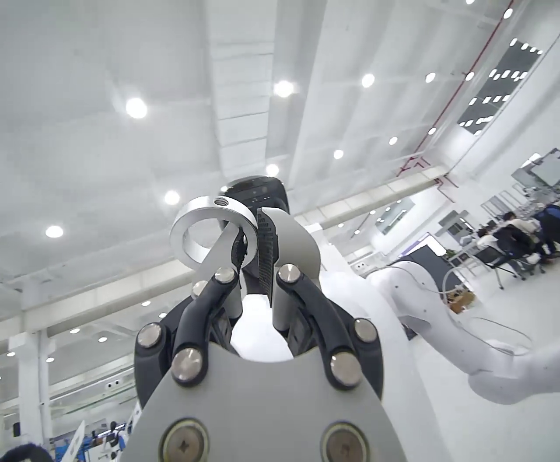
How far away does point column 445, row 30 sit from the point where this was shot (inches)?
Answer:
151.4
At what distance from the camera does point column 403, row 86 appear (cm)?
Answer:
450.7
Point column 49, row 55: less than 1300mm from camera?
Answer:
no
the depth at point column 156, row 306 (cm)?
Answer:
541.2
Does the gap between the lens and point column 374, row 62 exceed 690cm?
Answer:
no
